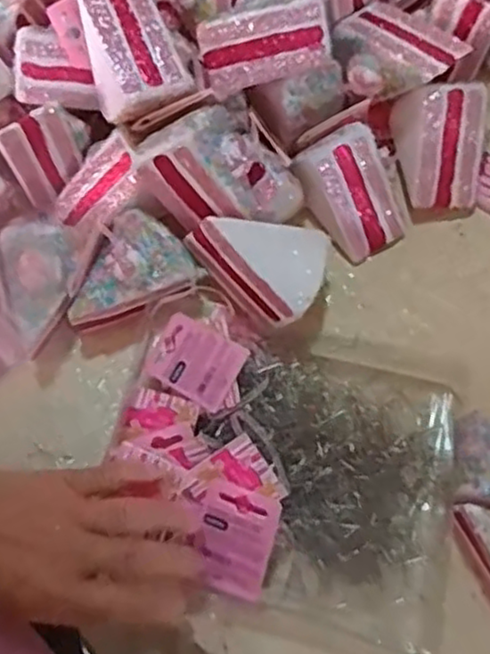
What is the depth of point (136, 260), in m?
0.456
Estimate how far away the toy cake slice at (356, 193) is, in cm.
50.6
